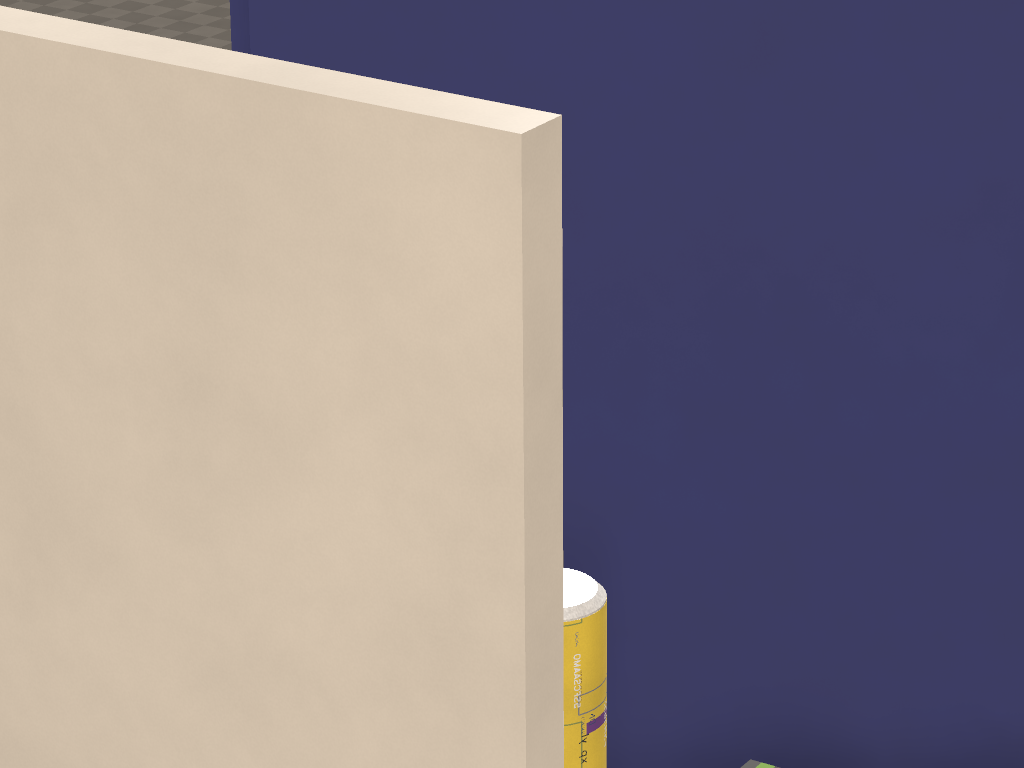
Prompt: Depth check: which is nearer the camera, the spot at (125, 264) or the spot at (615, 284)?
Response: spot at (125, 264)

Prompt: What's the extra depth of the spot at (747, 674) beyond the spot at (353, 557) (cm)? No need to be exact. Digits only.
Response: 66

Prompt: What's the depth to the spot at (445, 606) (cm)? No need to be exact. Digits only.
Response: 104

Prompt: I'm checking: the spot at (274, 642) further than 200 cm from the camera?
Response: nope

Prompt: Let me know the depth of the spot at (732, 706). (in cm) No need to be exact. Digits only.
Response: 172

Prompt: I need the actual distance from the spot at (445, 606) to the spot at (732, 706), not the on-screen one. (in cm) No need to be exact. Digits only.
Response: 70

Prompt: Give me the direct distance from the spot at (747, 674) to the spot at (274, 642). (in cm) No need to be exact. Digits only.
Response: 66

